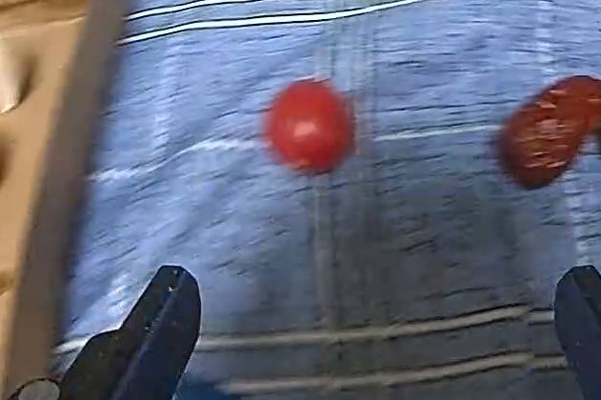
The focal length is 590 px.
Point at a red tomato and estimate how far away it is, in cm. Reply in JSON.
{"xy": [309, 124], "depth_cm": 18.7}
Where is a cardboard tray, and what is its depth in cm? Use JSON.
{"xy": [69, 133], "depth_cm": 19.1}
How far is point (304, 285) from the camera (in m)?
0.179
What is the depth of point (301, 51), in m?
0.234
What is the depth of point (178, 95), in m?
0.226
